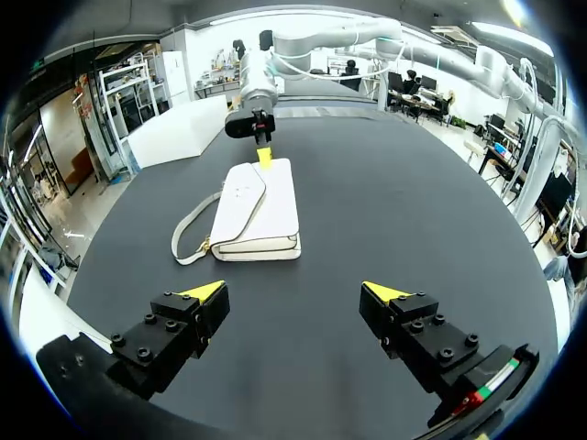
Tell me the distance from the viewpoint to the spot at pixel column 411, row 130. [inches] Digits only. 28.9
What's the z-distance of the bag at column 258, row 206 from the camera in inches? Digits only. 11.9
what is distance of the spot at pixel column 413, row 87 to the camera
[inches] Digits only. 112.4
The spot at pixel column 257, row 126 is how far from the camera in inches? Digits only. 14.9
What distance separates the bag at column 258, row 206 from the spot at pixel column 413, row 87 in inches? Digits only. 181.9
